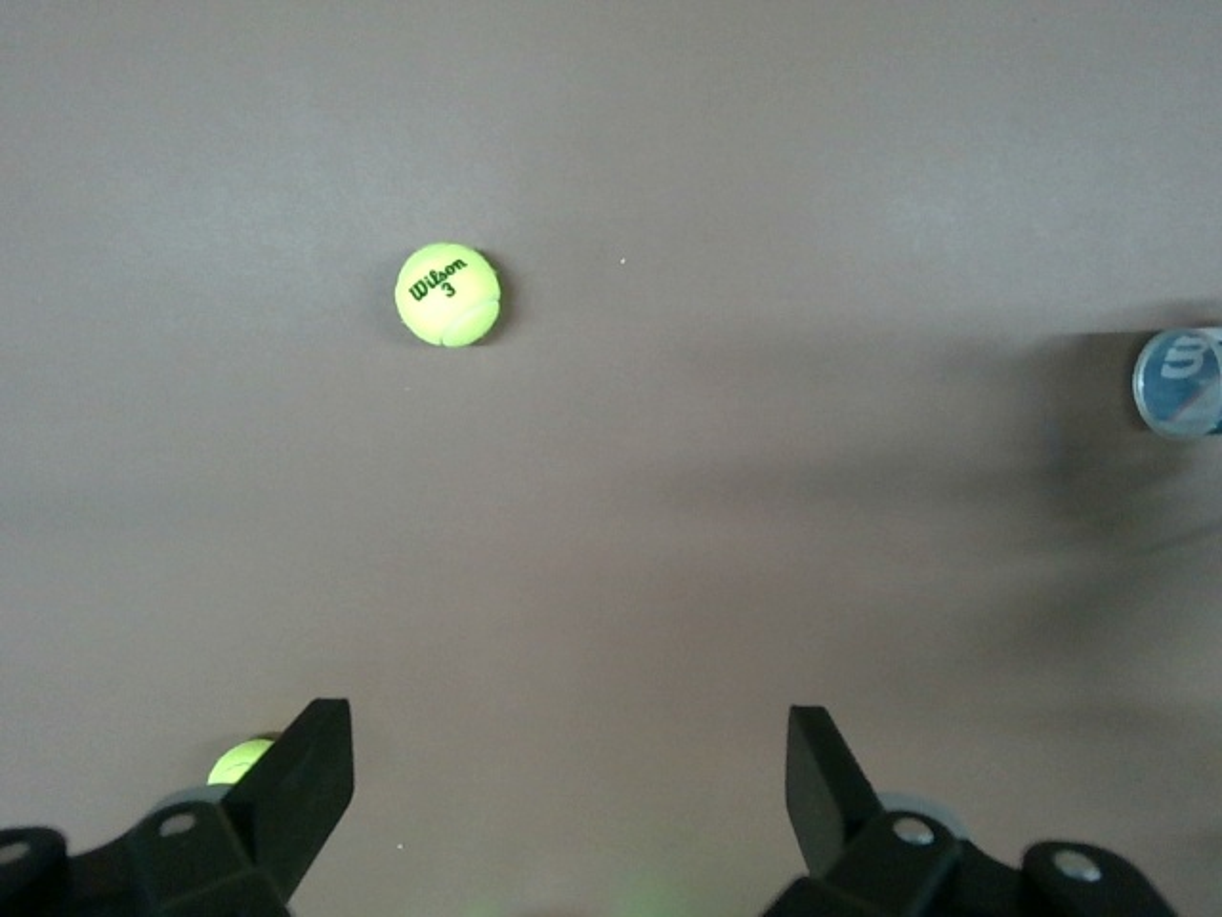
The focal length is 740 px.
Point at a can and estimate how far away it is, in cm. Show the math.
Position in the image: (1177, 373)
Edges: (1177, 329), (1177, 436)
Apparent size = 436 - 329 = 107 px
Physical size ≈ 7.9 cm
Distance from the camera = focal length * physical size / apparent size = 740 * 7.9 / 107 = 54.6 cm
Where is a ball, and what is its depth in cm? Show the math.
Position in the image: (447, 291)
Edges: (396, 295), (499, 295)
Apparent size = 499 - 396 = 103 px
Physical size ≈ 6.7 cm
Distance from the camera = focal length * physical size / apparent size = 740 * 6.7 / 103 = 48.1 cm
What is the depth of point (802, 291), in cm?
54.2
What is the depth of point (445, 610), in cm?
59.5
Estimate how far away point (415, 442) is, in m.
0.561
